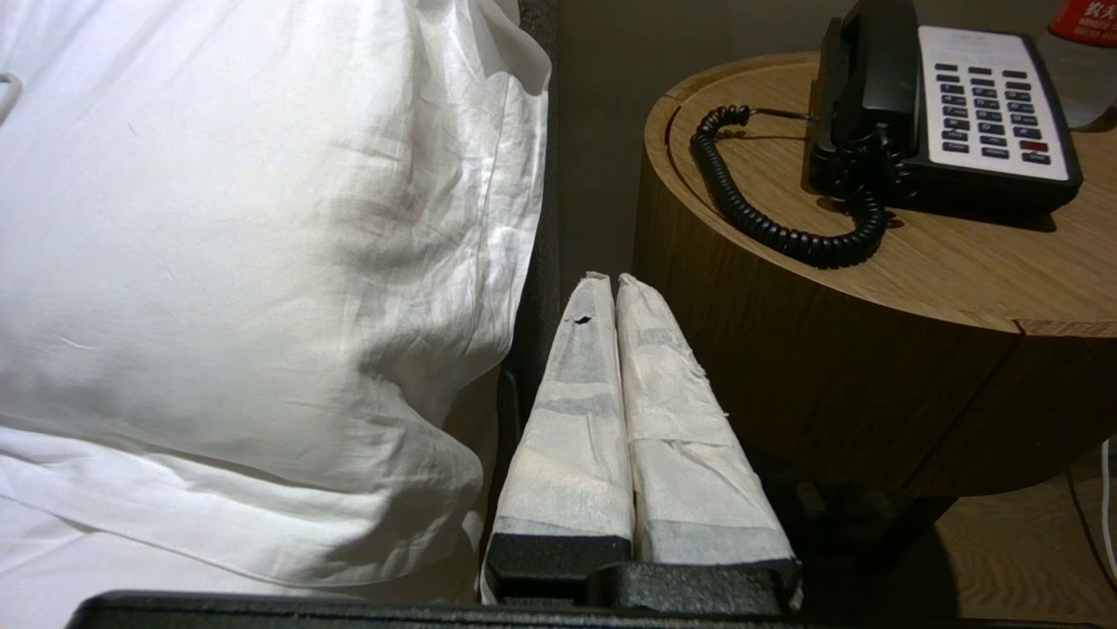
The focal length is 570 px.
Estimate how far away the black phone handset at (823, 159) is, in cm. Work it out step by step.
Actual size ~ 13.9 cm
Edges: (734, 225), (918, 89)
Size in the image = sqrt((918 - 734)**2 + (225 - 89)**2) = 229 px
Distance from the camera = focal length * actual size / size in the image = 570 * 13.9 / 229 = 34.6 cm
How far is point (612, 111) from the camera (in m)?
0.720
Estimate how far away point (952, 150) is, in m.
0.354
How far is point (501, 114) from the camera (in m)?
0.368
